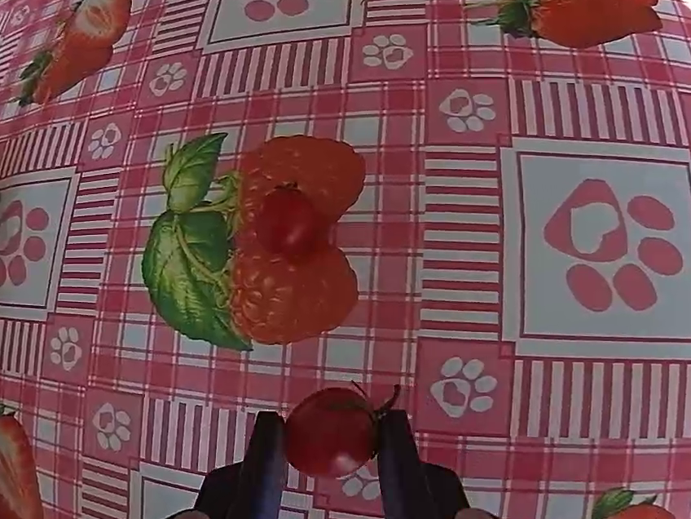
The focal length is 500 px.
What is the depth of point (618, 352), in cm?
13.6
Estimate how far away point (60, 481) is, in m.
0.18
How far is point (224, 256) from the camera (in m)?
0.18
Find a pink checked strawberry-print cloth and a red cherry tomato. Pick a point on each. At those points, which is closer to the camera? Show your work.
Pink checked strawberry-print cloth: at (610, 251), depth ≈ 14.2 cm
Red cherry tomato: at (331, 431), depth ≈ 11.9 cm
Compare the depths: 11.9 < 14.2
Closer: red cherry tomato
